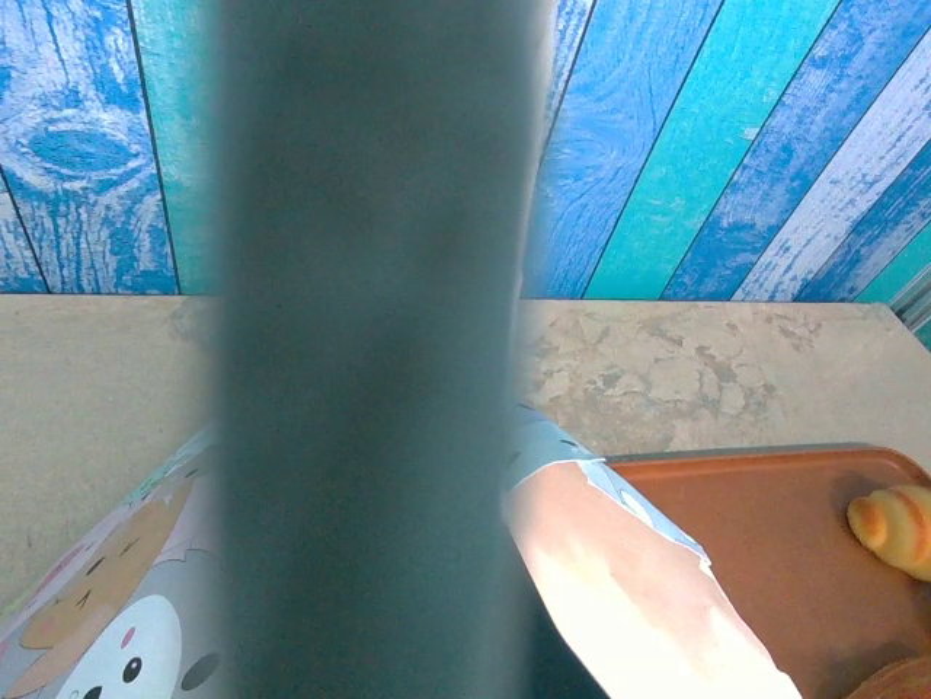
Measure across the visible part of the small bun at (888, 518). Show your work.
Actual span ≈ 5.7 cm
Edge pixels: (888, 488), (888, 564)
Apparent span = 564 − 488 = 76 px
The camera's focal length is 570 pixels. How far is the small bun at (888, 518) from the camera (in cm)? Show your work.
Depth = focal length × actual span ÷ apparent span = 570 × 5.7 ÷ 76 = 42.8 cm
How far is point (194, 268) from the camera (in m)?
0.462
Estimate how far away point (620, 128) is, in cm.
45.4
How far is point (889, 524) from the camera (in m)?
0.425
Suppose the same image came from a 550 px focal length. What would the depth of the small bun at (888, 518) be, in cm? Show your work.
Depth = focal length × actual span ÷ apparent span = 550 × 5.7 ÷ 76 = 41.2 cm
